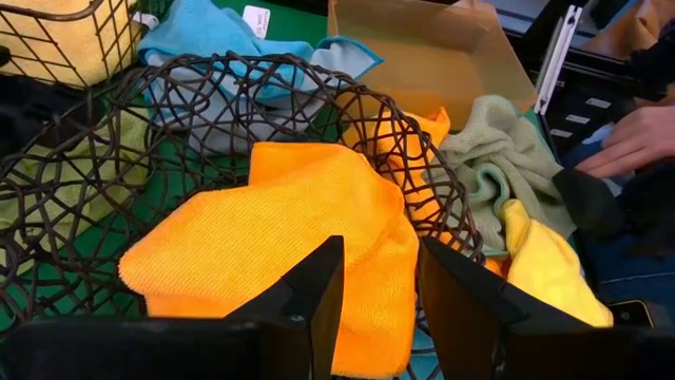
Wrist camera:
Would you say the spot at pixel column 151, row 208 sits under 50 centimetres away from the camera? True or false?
true
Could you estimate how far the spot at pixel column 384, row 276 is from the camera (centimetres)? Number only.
22.3
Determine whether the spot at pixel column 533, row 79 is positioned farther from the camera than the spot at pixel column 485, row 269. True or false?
true
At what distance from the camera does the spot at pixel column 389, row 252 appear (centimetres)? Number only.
22.5
